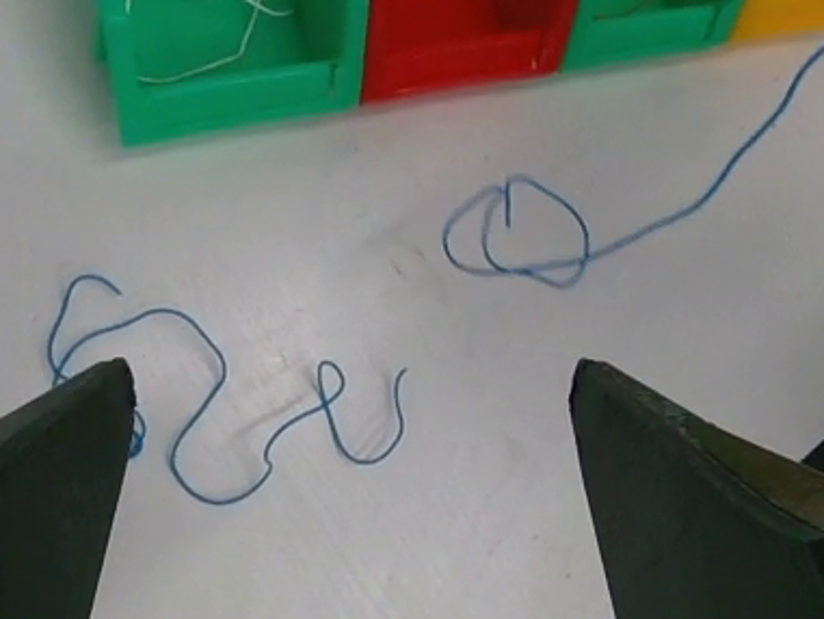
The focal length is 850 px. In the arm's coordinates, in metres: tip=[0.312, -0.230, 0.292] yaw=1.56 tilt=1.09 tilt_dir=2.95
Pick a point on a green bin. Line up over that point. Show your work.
Green bin: at (128, 96)
Spot straight below the gripper: (177, 413)
Gap right in the image ≈ -0.031 m
Gap up in the image ≈ 0.139 m
Image right, in the arm's axes = (cos(yaw), sin(yaw)) = (cos(1.56), sin(1.56)) = (0.011, 1.000)
Image up, in the arm's axes = (-sin(yaw), cos(yaw)) = (-1.000, 0.011)
Move = gap right · image right + gap up · image up = -0.031 · (0.011, 1.000) + 0.139 · (-1.000, 0.011) = (-0.139, -0.029) m
Target = tip + move = (0.312, -0.230) + (-0.139, -0.029) = (0.173, -0.259) m
Distance to move = √((-0.139)² + (-0.029)²) = 0.142 m
Lined up before the move (within 0.02 m)? 0.142 ≥ 0.02, so no
